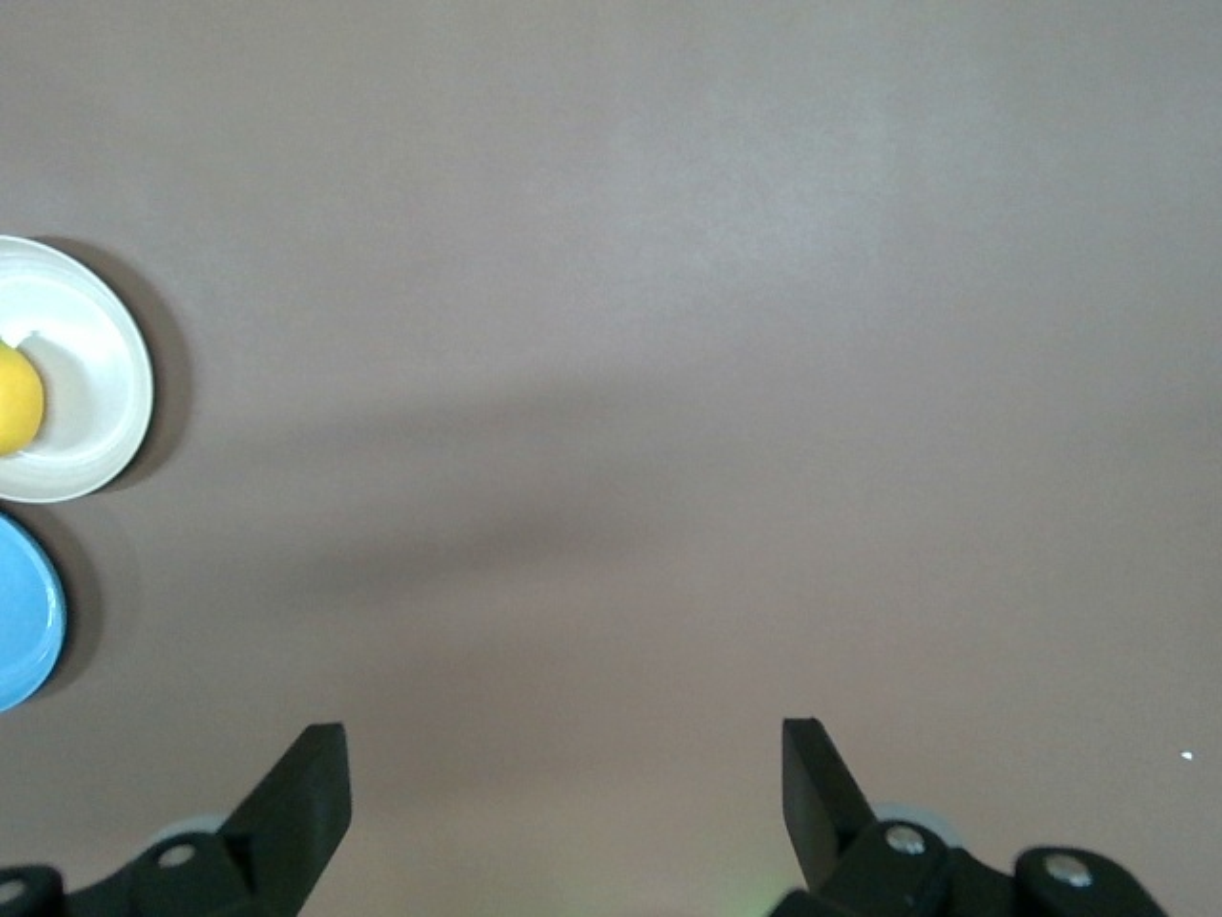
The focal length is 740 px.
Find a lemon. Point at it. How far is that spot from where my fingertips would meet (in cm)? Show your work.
Where the fingertips would meet: pixel (567, 730), depth ≈ 16.4 cm
Lemon: pixel (23, 402), depth ≈ 54.5 cm
Forward = object depth - fingertip depth = 54.5 - 16.4 = 38.1 cm
Right of the fingertips ≈ -43.0 cm
Down from the fingertips ≈ -10.4 cm
Total distance = sqrt(forward^2 + right^2 + down^2) = sqrt(38.1^2 + (-43.0)^2 + (-10.4)^2) = 58.4 cm
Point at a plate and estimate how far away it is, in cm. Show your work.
Location: (65, 319)
Edges: (76, 262), (76, 495)
Span in pixels = 495 - 262 = 233 px
True span ≈ 17.9 cm
Depth = focal length * true span / span in pixels = 740 * 17.9 / 233 = 56.8 cm
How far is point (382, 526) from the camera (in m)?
0.591
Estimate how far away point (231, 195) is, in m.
0.537
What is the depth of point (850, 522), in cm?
58.2
